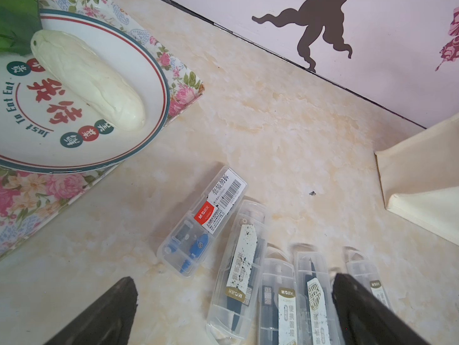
The side of the gripper that the canvas bag @ (447, 187) is on is the right.
The side of the gripper that the plate @ (4, 110) is on is the left.
The side of the gripper that the white vegetable @ (62, 53) is on is the left.
To face the plate @ (4, 110) head-on, the arm should shift in its camera frame up.
